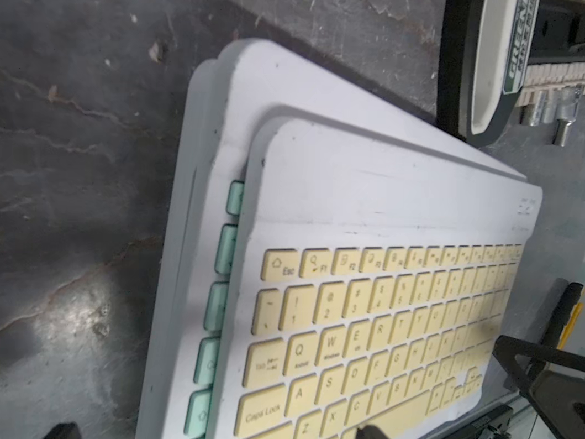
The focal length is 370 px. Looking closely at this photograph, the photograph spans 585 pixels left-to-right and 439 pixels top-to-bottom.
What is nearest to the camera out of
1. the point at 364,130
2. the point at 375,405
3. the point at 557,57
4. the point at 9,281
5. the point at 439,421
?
the point at 9,281

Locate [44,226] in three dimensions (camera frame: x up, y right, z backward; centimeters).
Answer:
(-0.2, -7.2, -9.6)

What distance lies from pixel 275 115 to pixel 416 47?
5.27 inches

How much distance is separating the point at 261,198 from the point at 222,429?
0.069 meters

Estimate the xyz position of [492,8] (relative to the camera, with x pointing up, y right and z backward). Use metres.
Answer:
(0.115, 0.112, -0.253)

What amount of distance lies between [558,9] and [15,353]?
1.215 ft

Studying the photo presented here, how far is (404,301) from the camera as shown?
18.0 centimetres

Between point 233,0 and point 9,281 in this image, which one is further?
point 233,0

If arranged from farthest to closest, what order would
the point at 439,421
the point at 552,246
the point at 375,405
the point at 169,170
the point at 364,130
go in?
the point at 552,246 → the point at 439,421 → the point at 375,405 → the point at 364,130 → the point at 169,170

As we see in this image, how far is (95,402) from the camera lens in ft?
0.387

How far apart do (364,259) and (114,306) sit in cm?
9.3

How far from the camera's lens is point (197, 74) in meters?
0.120

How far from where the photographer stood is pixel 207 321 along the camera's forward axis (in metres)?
0.107

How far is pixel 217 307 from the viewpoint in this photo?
0.108 meters

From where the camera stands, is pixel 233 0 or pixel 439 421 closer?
pixel 233 0

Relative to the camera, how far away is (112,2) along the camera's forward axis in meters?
0.100

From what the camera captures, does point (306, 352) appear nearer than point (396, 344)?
Yes

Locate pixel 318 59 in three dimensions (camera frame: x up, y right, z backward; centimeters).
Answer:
(6.2, 0.9, -16.4)

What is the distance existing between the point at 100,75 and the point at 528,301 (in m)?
0.526

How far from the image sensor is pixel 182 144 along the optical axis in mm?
119

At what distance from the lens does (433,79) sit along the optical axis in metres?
0.234

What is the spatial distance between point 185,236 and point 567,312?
25.42 inches

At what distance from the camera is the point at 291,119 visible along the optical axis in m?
0.107
